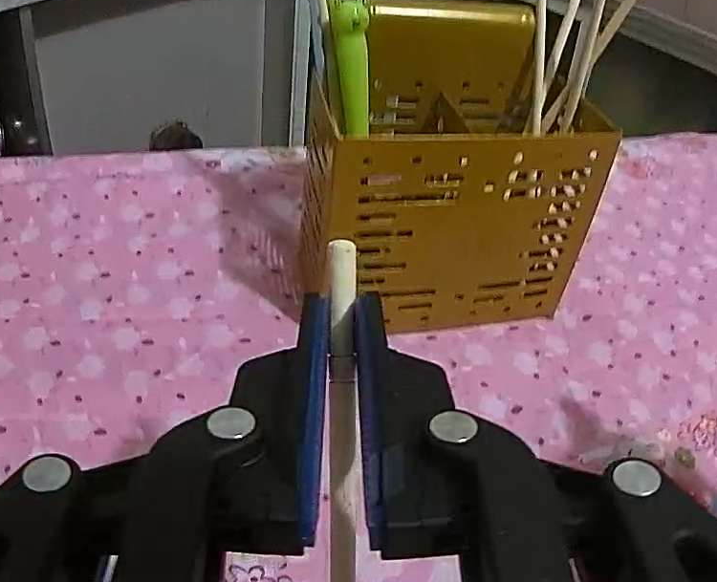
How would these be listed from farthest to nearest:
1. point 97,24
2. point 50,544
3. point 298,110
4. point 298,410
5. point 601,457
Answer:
point 298,110 > point 97,24 > point 601,457 > point 298,410 > point 50,544

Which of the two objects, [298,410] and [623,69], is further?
[623,69]

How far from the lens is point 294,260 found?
373 mm

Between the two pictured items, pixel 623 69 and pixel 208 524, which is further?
pixel 623 69

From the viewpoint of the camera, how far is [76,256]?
0.347m

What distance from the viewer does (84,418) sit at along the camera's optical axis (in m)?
0.268

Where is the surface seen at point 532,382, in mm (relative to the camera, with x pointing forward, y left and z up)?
(322, -97, -54)

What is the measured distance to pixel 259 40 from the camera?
123.2cm

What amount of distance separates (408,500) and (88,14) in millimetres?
1069

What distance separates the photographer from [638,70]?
41.38 inches

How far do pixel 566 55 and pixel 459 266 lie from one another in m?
1.019

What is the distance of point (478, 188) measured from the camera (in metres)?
0.277

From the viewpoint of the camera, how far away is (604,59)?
108.3 centimetres

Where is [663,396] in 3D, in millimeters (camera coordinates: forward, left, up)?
(318, -181, -71)

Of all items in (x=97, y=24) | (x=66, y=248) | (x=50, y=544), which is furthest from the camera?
(x=97, y=24)

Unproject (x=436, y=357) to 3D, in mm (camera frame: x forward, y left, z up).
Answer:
(330, -43, -38)

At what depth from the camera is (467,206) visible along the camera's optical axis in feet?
0.932

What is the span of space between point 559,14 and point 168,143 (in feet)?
2.904

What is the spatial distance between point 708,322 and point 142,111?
108.5 centimetres

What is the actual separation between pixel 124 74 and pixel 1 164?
2.347 ft

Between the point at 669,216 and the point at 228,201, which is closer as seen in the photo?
the point at 228,201

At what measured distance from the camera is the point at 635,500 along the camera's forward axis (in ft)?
0.208
